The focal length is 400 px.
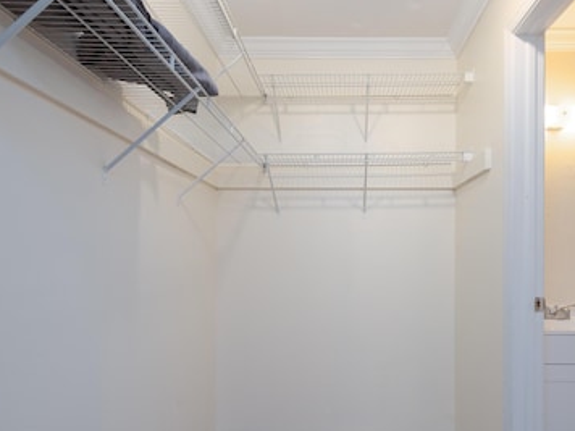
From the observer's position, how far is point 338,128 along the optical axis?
2704 mm

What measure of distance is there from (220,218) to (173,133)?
81 cm

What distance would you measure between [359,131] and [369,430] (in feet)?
6.51

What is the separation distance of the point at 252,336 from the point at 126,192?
4.49 feet

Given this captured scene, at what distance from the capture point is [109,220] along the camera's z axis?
1.56 metres

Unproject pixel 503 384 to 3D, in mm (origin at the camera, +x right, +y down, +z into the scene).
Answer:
(979, 765, 1589)

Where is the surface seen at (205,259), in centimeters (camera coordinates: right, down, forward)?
(-49, 29, 258)

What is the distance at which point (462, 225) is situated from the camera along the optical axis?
7.55 feet

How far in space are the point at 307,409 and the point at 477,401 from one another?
43.7 inches

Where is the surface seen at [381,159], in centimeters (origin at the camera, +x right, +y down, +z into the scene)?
(63, -35, 256)

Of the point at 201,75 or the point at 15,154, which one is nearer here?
the point at 15,154

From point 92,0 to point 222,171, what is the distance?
169 cm

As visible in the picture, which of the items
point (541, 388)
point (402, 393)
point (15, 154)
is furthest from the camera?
point (402, 393)

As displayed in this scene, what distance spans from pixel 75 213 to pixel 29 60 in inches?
17.0

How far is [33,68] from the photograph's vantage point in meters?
1.24

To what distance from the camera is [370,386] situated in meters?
2.46

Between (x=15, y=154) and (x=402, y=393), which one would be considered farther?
(x=402, y=393)

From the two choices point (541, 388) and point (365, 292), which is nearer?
point (541, 388)

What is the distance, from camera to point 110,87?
1.60 m

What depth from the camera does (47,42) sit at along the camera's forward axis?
129 cm

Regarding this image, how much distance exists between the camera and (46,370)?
1192 mm

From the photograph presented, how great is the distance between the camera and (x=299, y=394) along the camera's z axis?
2.54m

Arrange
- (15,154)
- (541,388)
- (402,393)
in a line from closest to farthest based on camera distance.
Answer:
(15,154) → (541,388) → (402,393)
